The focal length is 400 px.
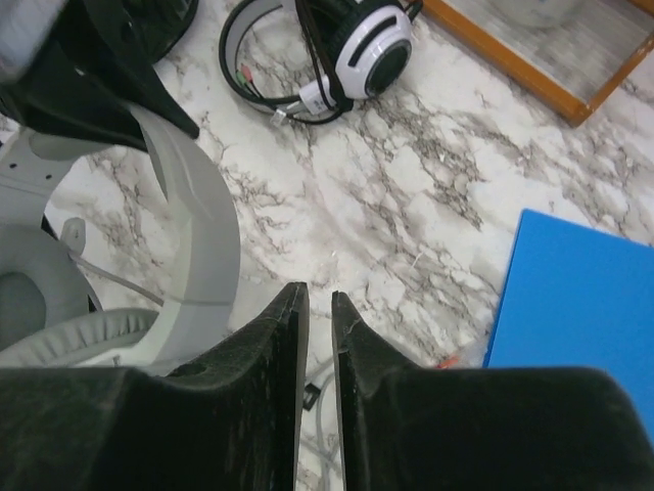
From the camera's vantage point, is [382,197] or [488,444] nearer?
[488,444]

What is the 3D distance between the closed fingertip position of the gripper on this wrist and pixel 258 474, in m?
0.07

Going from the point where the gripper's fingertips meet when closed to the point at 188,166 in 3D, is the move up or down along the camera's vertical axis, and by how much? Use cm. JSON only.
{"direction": "up", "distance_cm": 5.8}

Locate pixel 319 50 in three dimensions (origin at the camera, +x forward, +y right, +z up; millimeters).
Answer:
(402, -11, 200)

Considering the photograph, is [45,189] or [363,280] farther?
[363,280]

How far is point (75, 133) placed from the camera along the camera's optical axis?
207 millimetres

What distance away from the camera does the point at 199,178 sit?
0.625ft

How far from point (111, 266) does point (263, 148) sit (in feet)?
0.70

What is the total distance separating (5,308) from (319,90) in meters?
0.32

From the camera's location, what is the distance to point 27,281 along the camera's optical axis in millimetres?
244

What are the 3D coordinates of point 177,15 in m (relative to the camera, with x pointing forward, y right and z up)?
(0.463, -0.179, 0.272)

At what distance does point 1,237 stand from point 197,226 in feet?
0.47

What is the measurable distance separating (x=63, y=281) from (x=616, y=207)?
0.52 m

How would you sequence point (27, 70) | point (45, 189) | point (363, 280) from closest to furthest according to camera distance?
1. point (27, 70)
2. point (45, 189)
3. point (363, 280)

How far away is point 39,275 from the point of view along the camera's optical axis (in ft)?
0.82

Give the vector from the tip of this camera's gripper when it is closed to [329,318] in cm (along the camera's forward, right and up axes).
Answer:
(26.6, 0.5, -5.3)

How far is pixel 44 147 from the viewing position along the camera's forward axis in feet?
0.77

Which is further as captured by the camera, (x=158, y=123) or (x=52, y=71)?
(x=158, y=123)

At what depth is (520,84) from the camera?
0.46m

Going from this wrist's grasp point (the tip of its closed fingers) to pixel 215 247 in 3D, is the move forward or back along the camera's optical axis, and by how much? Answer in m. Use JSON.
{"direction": "forward", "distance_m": 0.040}

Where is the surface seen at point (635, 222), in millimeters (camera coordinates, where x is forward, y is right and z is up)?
(422, 326, 28)

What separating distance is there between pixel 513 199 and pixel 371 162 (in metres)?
0.16

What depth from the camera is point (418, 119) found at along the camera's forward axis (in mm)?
460

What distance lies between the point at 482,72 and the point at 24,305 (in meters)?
0.50

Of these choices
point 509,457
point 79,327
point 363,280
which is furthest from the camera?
point 363,280

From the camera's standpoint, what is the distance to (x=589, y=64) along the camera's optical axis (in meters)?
0.46

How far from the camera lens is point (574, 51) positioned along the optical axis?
46.7 centimetres
